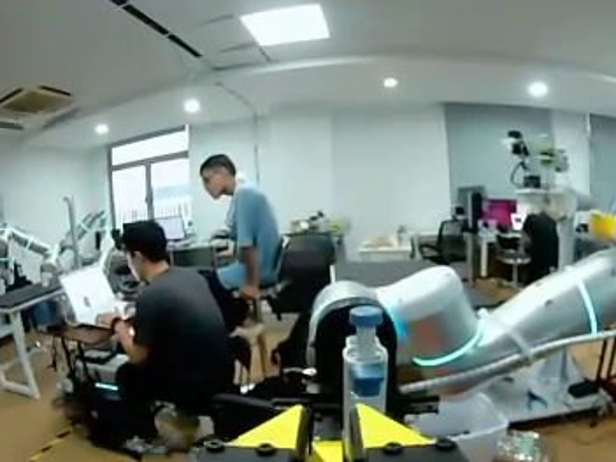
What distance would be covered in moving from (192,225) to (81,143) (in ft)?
7.44

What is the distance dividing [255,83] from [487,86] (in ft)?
8.92

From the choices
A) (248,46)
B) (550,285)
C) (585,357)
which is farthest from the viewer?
(248,46)

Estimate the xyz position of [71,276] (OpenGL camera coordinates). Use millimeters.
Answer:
(-1247, -206, -1663)

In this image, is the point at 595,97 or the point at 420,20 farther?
the point at 595,97

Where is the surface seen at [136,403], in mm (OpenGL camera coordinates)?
(-893, -851, -1611)

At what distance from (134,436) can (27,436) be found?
2.943ft

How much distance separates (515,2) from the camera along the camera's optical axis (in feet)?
6.66

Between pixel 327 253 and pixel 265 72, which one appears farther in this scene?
pixel 265 72

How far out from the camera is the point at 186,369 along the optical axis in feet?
4.88

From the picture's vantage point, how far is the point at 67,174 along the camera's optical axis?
4.90 m

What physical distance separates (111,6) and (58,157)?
382.2 centimetres

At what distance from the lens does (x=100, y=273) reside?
1875 millimetres

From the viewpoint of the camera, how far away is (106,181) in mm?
5631

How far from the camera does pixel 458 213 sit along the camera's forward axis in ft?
15.86

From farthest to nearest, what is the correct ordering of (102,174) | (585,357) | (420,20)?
1. (102,174)
2. (420,20)
3. (585,357)

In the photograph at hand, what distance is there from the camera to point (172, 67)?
320.9cm

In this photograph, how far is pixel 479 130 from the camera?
4.76 meters

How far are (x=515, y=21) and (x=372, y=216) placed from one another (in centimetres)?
317.7

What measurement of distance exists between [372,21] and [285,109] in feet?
8.16

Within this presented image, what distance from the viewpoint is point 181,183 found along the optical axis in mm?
5432

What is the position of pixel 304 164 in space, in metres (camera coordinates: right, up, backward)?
(-0.050, 0.905, -5.004)

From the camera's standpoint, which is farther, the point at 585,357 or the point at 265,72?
the point at 265,72
